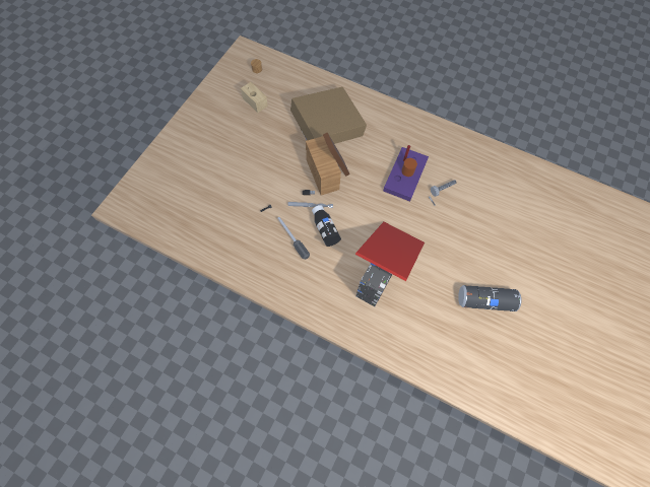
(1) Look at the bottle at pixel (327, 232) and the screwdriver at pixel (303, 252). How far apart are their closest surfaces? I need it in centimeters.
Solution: 4.5 cm
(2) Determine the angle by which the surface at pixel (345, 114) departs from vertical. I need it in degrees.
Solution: 81°
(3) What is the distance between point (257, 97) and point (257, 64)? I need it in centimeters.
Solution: 14.6 cm
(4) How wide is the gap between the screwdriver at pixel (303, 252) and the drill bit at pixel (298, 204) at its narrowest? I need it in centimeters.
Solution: 4.3 cm
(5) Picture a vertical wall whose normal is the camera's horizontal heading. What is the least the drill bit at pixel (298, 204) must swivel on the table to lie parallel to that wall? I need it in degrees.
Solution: 3°
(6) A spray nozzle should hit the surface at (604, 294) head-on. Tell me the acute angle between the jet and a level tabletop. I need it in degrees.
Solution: 90°
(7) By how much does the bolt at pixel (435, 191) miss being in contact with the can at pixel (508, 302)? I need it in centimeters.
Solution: 25.7 cm
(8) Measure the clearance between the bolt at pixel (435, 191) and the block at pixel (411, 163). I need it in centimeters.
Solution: 3.6 cm
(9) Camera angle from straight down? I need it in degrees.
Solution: 23°
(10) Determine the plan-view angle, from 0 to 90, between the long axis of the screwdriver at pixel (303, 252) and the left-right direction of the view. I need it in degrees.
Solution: 56°
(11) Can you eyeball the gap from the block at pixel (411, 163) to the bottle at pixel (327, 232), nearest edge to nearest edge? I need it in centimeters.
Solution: 17.0 cm
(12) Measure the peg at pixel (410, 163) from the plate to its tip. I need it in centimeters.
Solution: 3.8 cm
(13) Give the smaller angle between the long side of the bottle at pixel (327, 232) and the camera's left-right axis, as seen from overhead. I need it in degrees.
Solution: 66°
